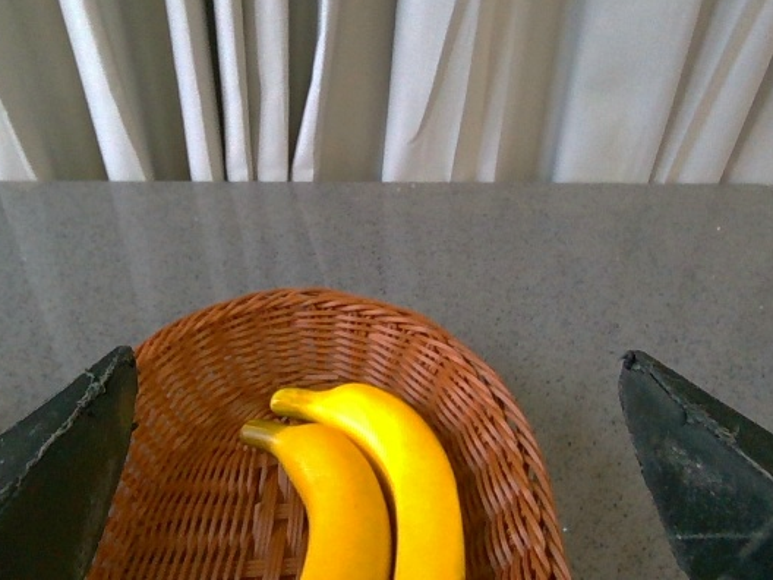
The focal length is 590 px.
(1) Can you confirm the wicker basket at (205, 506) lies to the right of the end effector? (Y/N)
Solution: N
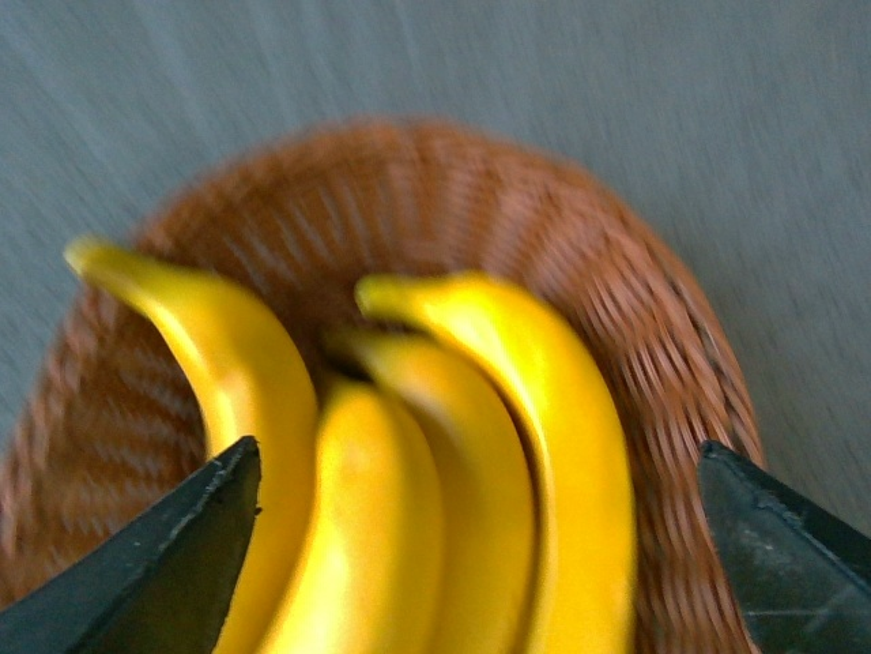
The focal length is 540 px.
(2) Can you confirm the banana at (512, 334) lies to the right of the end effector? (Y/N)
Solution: Y
